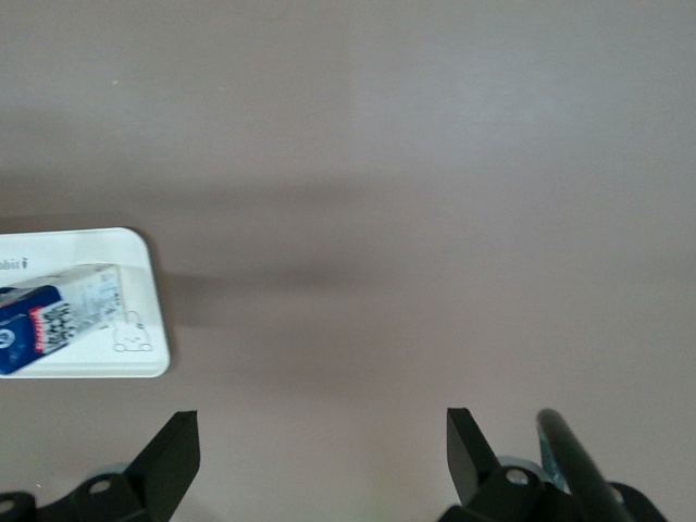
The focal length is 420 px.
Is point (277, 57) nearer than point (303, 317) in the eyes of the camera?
Yes

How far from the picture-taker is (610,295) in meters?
0.507

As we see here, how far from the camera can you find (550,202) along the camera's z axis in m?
0.485

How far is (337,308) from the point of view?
0.552 metres

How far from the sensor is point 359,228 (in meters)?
0.520

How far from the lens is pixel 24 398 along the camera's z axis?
0.654m

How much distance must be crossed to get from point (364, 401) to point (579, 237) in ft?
1.143

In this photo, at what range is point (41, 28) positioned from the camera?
0.495 m

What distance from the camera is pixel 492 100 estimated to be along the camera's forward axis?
46.2 centimetres

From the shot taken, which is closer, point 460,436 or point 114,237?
point 460,436

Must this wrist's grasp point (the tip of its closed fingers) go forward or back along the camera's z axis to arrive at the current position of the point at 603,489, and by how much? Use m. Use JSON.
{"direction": "back", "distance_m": 0.068}

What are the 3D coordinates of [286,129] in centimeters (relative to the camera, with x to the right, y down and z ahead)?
(-7.6, -15.7, 49.6)

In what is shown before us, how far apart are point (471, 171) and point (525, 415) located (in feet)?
1.108

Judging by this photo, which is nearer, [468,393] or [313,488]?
[468,393]

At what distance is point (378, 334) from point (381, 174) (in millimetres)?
207

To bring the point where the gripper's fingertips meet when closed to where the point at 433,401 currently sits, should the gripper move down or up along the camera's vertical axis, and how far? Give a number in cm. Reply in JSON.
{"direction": "down", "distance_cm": 13.1}

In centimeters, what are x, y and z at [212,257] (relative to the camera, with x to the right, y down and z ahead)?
(-18.1, -0.7, 55.2)

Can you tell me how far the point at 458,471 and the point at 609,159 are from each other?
0.458m

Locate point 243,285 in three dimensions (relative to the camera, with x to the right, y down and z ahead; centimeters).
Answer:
(-14.3, 3.0, 55.9)

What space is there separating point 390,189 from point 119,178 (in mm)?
347

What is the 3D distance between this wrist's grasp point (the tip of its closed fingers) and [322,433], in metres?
0.486

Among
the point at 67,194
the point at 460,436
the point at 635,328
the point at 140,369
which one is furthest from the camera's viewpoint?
the point at 140,369

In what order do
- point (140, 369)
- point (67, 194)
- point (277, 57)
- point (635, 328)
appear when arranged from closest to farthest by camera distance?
point (277, 57) → point (635, 328) → point (67, 194) → point (140, 369)

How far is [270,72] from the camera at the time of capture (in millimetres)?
480

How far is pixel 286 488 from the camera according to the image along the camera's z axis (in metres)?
0.649

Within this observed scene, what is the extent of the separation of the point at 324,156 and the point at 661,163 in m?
0.377

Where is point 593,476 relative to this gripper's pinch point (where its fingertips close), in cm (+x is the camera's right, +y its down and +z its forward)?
(7.0, -0.8, -6.2)
